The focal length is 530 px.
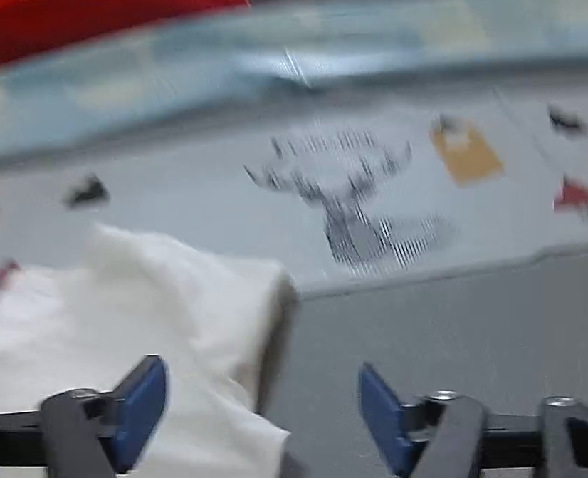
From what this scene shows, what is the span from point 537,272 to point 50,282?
1.416ft

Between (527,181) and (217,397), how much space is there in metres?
0.401

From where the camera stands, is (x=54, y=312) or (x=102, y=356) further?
(x=54, y=312)

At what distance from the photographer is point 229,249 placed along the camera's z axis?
1.650ft

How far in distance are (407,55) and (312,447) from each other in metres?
0.653

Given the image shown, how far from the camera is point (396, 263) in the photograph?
45.7 cm

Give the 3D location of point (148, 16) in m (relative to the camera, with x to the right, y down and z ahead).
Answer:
(-0.251, -0.390, 0.850)

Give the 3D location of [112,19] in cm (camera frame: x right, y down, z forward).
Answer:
(-31.4, -38.8, 84.2)

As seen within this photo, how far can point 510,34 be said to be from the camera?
2.782 ft

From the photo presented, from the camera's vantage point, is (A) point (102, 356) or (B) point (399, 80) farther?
(B) point (399, 80)

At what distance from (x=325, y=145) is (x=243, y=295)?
0.301 metres

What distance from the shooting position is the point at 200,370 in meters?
0.331

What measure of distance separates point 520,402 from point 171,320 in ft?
0.822

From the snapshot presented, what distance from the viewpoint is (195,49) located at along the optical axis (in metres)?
0.855

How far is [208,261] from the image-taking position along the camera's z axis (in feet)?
1.375

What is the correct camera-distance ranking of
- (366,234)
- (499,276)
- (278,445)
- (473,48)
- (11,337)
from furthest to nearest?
(473,48) > (366,234) > (499,276) > (11,337) > (278,445)

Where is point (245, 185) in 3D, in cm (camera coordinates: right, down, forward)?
(-5.3, -5.9, 58.7)

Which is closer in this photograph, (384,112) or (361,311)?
(361,311)

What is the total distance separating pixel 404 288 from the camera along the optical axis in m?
0.432

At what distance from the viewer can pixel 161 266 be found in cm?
39.6

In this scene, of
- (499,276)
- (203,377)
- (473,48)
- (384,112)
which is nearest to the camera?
(203,377)

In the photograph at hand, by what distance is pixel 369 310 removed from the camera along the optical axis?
0.419 m

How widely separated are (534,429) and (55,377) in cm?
33.9
